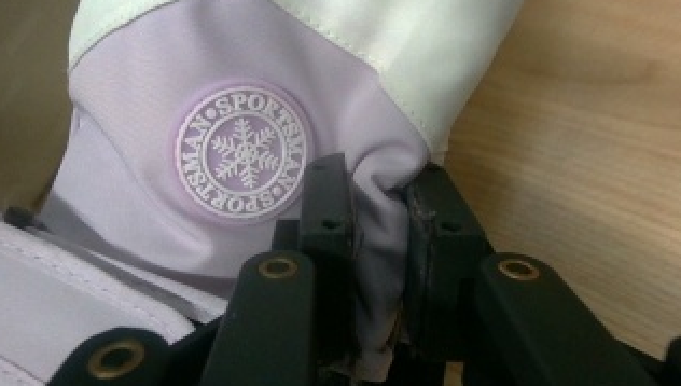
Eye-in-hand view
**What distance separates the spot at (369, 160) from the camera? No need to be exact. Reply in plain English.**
The z-distance from the camera to the spot at (369, 160) is 9 cm.

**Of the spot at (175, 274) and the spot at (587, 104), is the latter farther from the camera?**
yes

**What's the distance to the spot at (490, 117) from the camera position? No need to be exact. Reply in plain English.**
Relative to the camera, the spot at (490, 117) sits at a depth of 15 cm.

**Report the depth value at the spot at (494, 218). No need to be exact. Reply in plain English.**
From the viewpoint of this photo, the spot at (494, 218) is 14 cm away.

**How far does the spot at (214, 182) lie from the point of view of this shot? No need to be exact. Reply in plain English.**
The spot at (214, 182) lies at roughly 10 cm from the camera.

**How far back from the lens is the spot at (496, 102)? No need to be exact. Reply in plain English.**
The distance between the camera and the spot at (496, 102) comes out to 15 cm.

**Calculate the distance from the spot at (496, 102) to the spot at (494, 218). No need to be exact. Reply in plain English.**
The distance separating the spot at (496, 102) and the spot at (494, 218) is roughly 4 cm.

